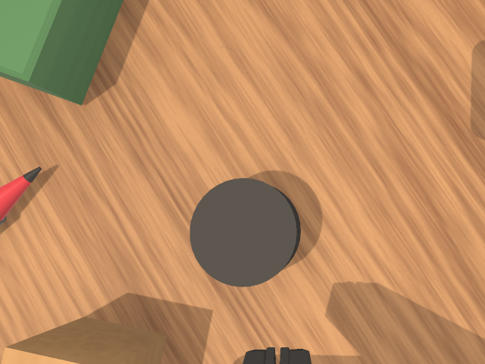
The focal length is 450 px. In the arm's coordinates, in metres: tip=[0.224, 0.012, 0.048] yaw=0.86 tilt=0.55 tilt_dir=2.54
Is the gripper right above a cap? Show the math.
Cap: pixel (244, 232)
Where the gripper would land: (293, 325)
Gap right in the image: about -0.010 m
Gap up in the image: about 0.026 m
Image right, in the arm's axes = (cos(yaw), sin(yaw)) = (cos(0.86), sin(0.86)) = (0.652, 0.758)
Image up, in the arm's axes = (-sin(yaw), cos(yaw)) = (-0.758, 0.652)
Move = gap right * image right + gap up * image up = -0.010 * (0.652, 0.758) + 0.026 * (-0.758, 0.652) = (-0.026, 0.009) m
New position = tip + move = (0.224, 0.012) + (-0.026, 0.009) = (0.198, 0.021) m
Distance to move = sqrt((-0.026)^2 + 0.009^2) = 0.028 m
Lined up (within 0.02 m)? 0.028 >= 0.02, so no
